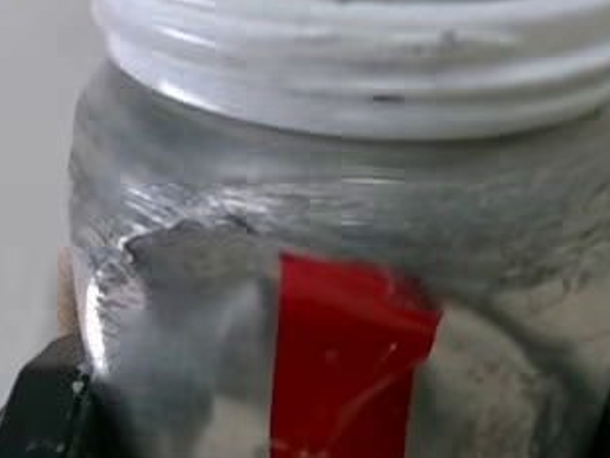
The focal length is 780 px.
Quick one: depth of the jar near (x=356, y=395) (cm)?
5.9
depth of the spot at pixel (x=97, y=121)
Measure in cm.
6.4
Measure how far the spot at pixel (x=95, y=135) and the spot at pixel (x=348, y=421) are from each other. Measure in cm.
3.1
is the camera less than 5.2 cm away from the spot at pixel (x=607, y=332)
Write 1 for yes and 0 for no.
0
distance from camera to the spot at pixel (x=579, y=395) (cm)?
6.7
Between the jar near (x=356, y=395) and the spot at pixel (x=607, y=374), how far is it (cm)?
2.5
